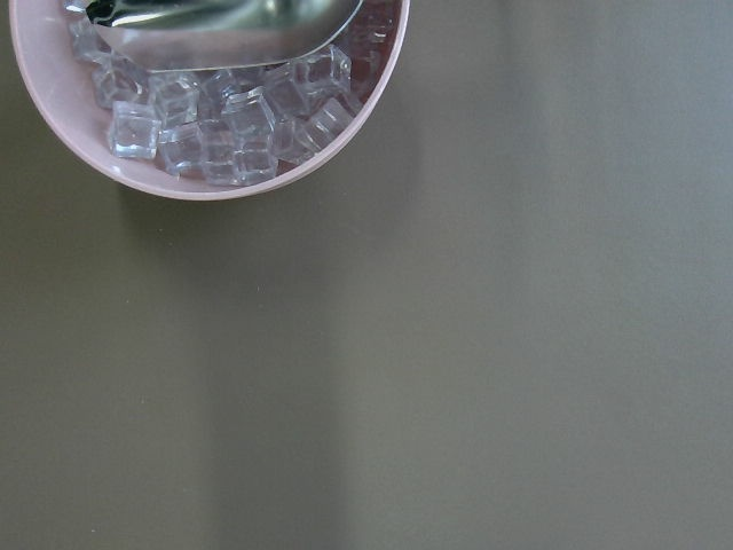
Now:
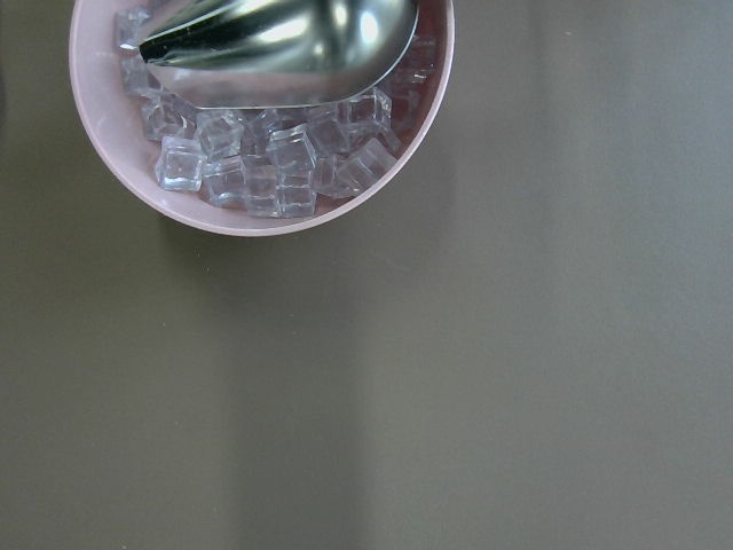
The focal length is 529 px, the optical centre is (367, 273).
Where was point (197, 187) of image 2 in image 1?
[152, 154]
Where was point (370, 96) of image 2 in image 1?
[328, 55]
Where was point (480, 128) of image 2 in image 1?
[445, 92]
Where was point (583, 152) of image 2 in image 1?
[550, 114]
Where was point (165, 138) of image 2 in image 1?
[116, 103]
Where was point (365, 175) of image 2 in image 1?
[326, 138]
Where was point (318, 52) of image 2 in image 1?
[271, 6]
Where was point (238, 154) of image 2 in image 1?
[195, 120]
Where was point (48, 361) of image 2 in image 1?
[8, 343]
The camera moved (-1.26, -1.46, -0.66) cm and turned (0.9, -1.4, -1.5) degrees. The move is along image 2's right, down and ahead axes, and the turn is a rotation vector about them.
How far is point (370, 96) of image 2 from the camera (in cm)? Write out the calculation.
Same point in image 1: (328, 55)
Lens distortion: small
With the camera's turn undone = (328, 55) rotated by (-0.9, 1.4, 1.5) degrees = (347, 64)
Parallax in y = 64 - 96 = -32 px
Pixels from centre = 64 - 273 = -209 px
Depth = (focal length * move down - pixels from centre * move ahead) / parallax = (529 * (-1.46) - (-209) * (-0.66)) / (-32) = (-772.34 - 137.94) / (-32) = -910.28 / (-32) = 28.4 cm
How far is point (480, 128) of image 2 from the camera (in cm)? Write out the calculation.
Same point in image 1: (445, 92)
Lens distortion: small
With the camera's turn undone = (445, 92) rotated by (-0.9, 1.4, 1.5) degrees = (462, 103)
Parallax in y = 103 - 128 = -25 px
Pixels from centre = 103 - 273 = -170 px
Depth = (focal length * move down - pixels from centre * move ahead) / parallax = (529 * (-1.46) - (-170) * (-0.66)) / (-25) = (-772.34 - 112.2) / (-25) = -884.54 / (-25) = 35.4 cm
